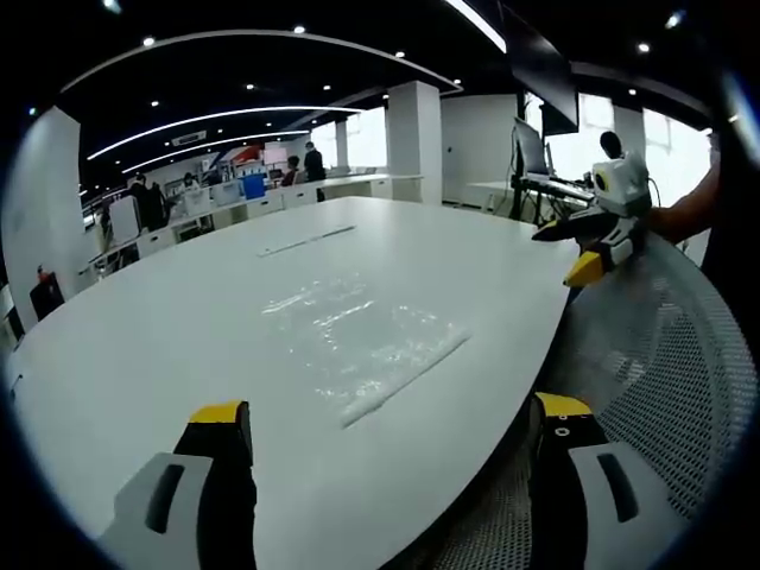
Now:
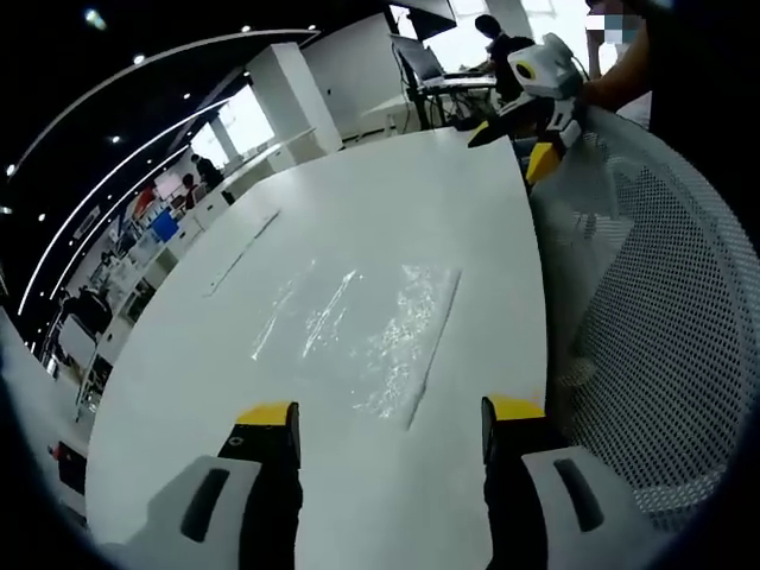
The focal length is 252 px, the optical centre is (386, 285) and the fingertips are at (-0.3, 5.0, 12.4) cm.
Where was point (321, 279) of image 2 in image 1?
[351, 290]
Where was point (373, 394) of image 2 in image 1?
[336, 389]
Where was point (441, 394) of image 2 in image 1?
[395, 415]
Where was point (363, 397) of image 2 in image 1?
[328, 387]
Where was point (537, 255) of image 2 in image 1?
[545, 350]
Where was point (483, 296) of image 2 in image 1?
[476, 362]
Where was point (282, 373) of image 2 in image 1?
[273, 343]
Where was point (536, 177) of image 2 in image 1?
[576, 282]
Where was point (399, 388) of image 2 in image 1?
[361, 395]
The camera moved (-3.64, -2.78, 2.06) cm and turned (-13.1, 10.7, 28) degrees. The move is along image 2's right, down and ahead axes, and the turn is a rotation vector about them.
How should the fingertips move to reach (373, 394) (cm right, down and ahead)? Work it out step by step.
Match in image 1: (336, 389)
Lens distortion: small
Without the rotation = (336, 389) rotated by (13.1, -10.7, -28) degrees = (333, 352)
Disparity in y = 352 - 394 = -42 px
Pixels from centre = 352 - 285 = 67 px
Depth = (focal length × move down - pixels from centre × move ahead) / disparity = (252 × (-2.78) - 67 × 2.06) / (-42) = (-700.56 - 138.02) / (-42) = -838.58 / (-42) = 20.0 cm
Right of the camera ≈ -1.1 cm
Down from the camera ≈ 9.3 cm
Offset = (right, down, depth) - fingertips = (-1.1, 9.3, 20.0) - (-0.3, 5.0, 12.4) = (-0.8, 4.3, 7.6) cm
Between the fingers? no
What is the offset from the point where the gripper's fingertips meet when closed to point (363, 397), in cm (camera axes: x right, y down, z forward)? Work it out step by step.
Match in image 1: (328, 387)
Lens distortion: small
Without the rotation = (328, 387) rotated by (13.1, -10.7, -28) degrees = (325, 355)
Disparity in y = 355 - 397 = -42 px
Pixels from centre = 355 - 285 = 70 px
Depth = (focal length × move down - pixels from centre × move ahead) / disparity = (252 × (-2.78) - 70 × 2.06) / (-42) = (-700.56 - 144.2) / (-42) = -844.76 / (-42) = 20.1 cm
Right of the camera ≈ -1.9 cm
Down from the camera ≈ 9.6 cm
Offset = (right, down, depth) - fingertips = (-1.9, 9.6, 20.1) - (-0.3, 5.0, 12.4) = (-1.6, 4.6, 7.7) cm
Between the fingers? no
